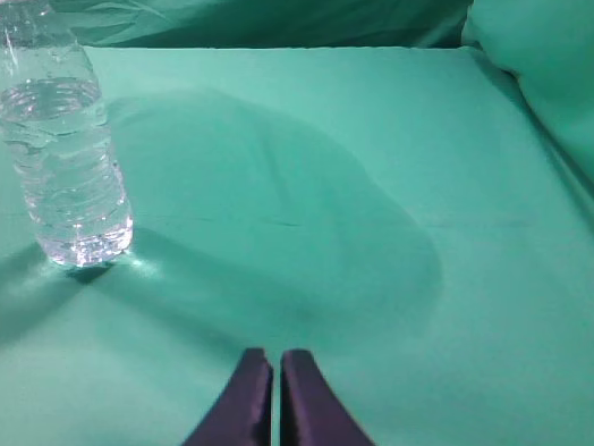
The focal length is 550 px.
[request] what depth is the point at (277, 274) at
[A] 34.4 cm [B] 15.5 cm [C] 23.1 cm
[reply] [A]
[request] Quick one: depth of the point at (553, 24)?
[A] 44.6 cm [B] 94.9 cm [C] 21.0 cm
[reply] [A]
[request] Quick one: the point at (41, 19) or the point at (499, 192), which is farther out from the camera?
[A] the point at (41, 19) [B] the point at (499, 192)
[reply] [B]
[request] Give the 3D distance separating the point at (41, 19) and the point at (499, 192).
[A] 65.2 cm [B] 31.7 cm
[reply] [B]
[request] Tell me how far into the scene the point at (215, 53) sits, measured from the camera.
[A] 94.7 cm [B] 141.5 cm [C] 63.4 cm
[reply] [C]
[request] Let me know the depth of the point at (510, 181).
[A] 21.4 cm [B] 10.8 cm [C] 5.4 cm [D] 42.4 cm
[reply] [D]
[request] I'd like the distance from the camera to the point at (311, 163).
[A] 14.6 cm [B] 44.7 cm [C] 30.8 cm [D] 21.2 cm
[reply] [B]
